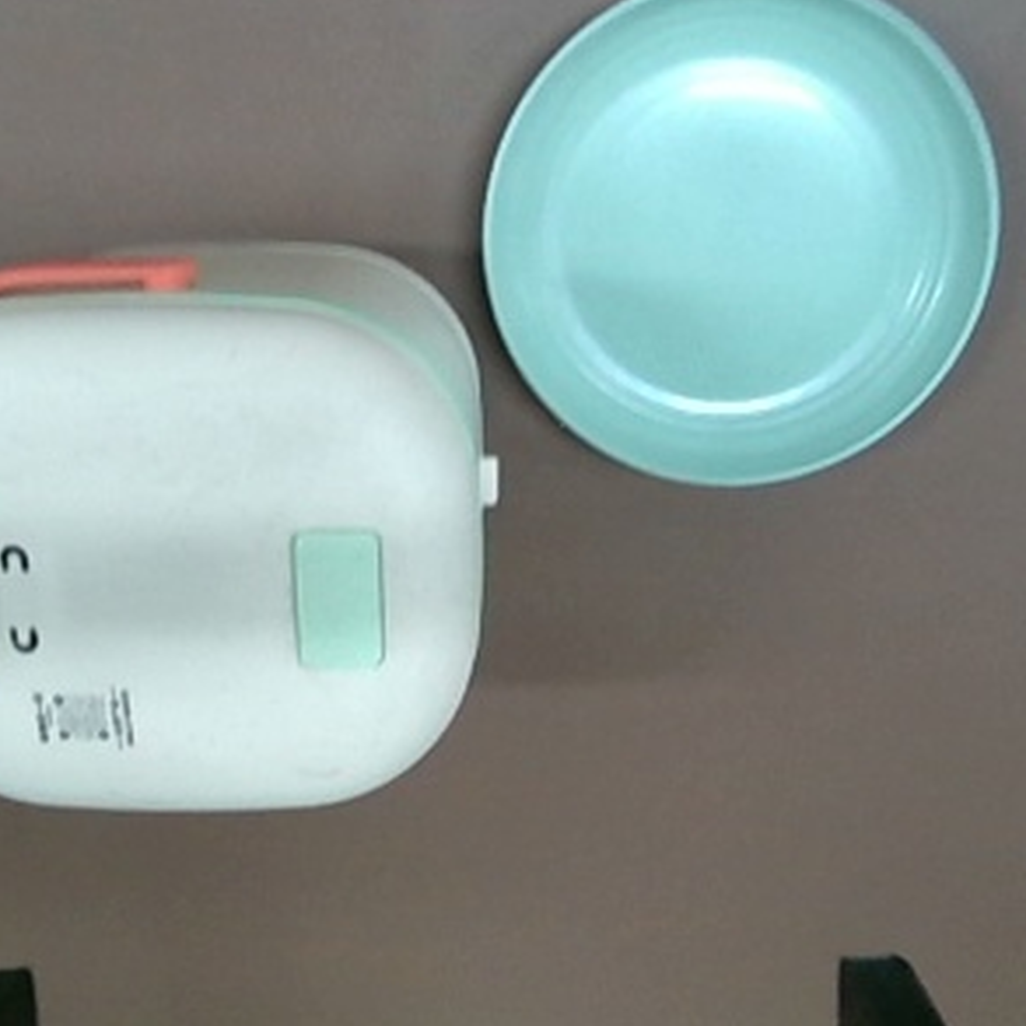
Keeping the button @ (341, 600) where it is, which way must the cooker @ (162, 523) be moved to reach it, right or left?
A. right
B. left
A. right
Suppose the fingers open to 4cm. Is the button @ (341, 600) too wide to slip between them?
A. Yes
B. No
B. No
